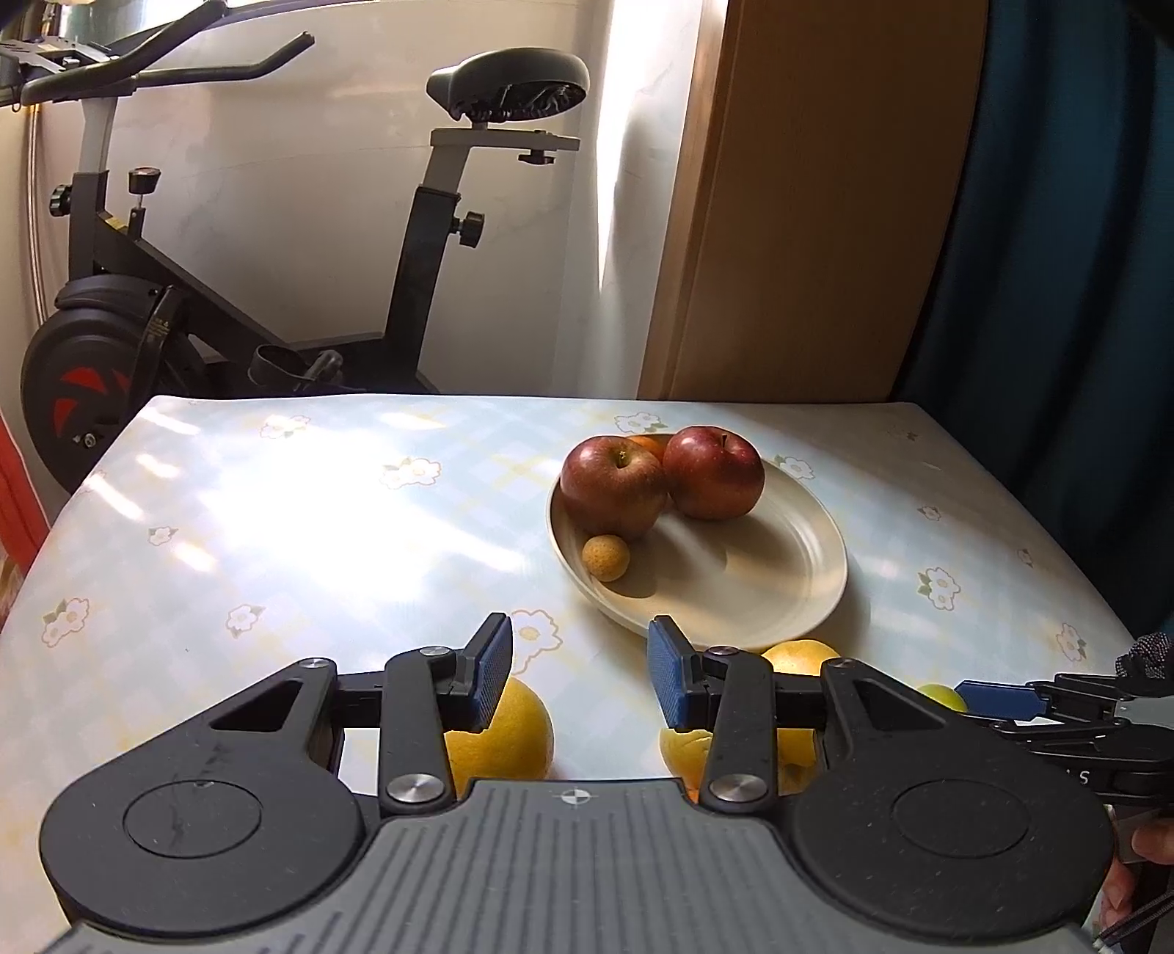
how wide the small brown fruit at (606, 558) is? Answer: 3 centimetres
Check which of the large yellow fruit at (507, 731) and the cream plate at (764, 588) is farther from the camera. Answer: the cream plate
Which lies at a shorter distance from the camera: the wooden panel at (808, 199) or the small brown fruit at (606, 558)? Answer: the small brown fruit
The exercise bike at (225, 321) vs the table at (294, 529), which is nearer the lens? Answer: the table
